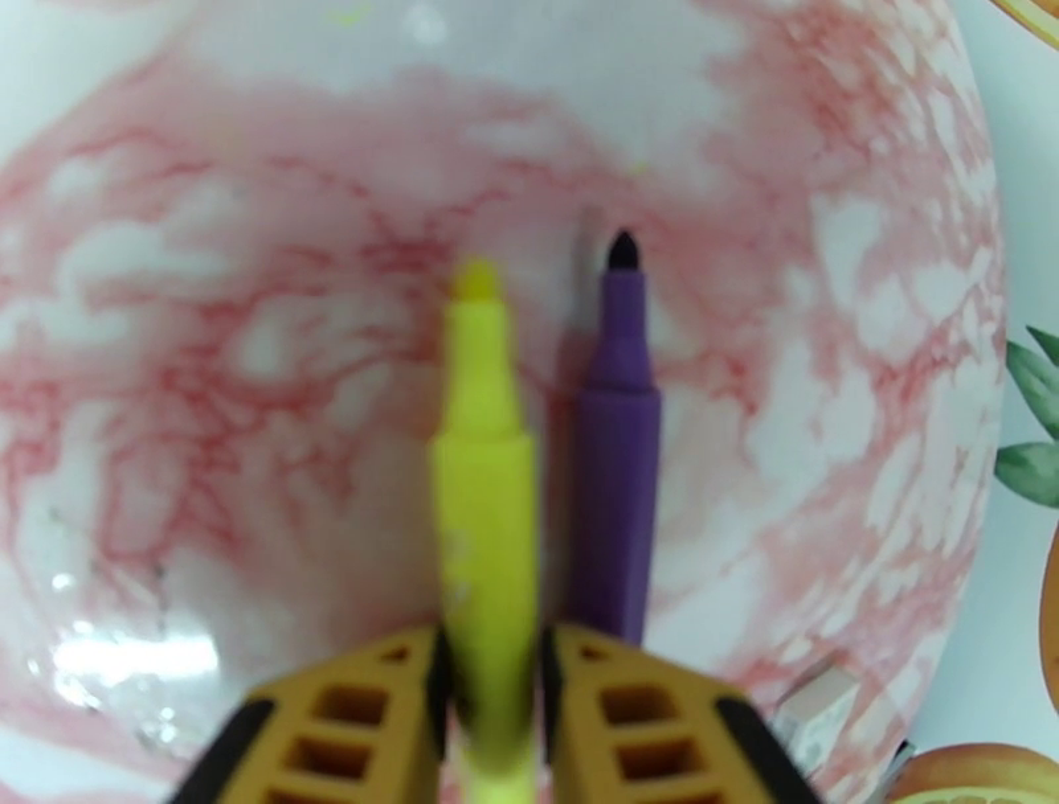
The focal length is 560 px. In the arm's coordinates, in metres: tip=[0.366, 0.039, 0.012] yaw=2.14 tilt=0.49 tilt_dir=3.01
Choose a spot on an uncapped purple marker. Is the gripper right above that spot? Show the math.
Uncapped purple marker: pixel (616, 444)
Where the gripper would land: (513, 654)
Gap right in the image ≈ 0.015 m
Gap up in the image ≈ 0.039 m
Image right, in the arm's axes = (cos(yaw), sin(yaw)) = (cos(2.14), sin(2.14)) = (-0.539, 0.842)
Image up, in the arm's axes = (-sin(yaw), cos(yaw)) = (-0.842, -0.539)
Move = gap right * image right + gap up * image up = 0.015 * (-0.539, 0.842) + 0.039 * (-0.842, -0.539) = (-0.041, -0.008) m
New position = tip + move = (0.366, 0.039) + (-0.041, -0.008) = (0.325, 0.031) m
Distance to move = sqrt((-0.041)^2 + (-0.008)^2) = 0.042 m
Lined up (within 0.02 m)? 0.042 >= 0.02, so no
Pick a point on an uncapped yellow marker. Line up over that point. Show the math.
Uncapped yellow marker: pixel (483, 463)
Where the gripper would land: (513, 654)
Gap right in the image ≈ -0.008 m
Gap up in the image ≈ 0.038 m
Image right, in the arm's axes = (cos(yaw), sin(yaw)) = (cos(2.14), sin(2.14)) = (-0.539, 0.842)
Image up, in the arm's axes = (-sin(yaw), cos(yaw)) = (-0.842, -0.539)
Move = gap right * image right + gap up * image up = -0.008 * (-0.539, 0.842) + 0.038 * (-0.842, -0.539) = (-0.028, -0.027) m
New position = tip + move = (0.366, 0.039) + (-0.028, -0.027) = (0.338, 0.012) m
Distance to move = sqrt((-0.028)^2 + (-0.027)^2) = 0.039 m
Lined up before the move (within 0.02 m)? 0.039 >= 0.02, so no
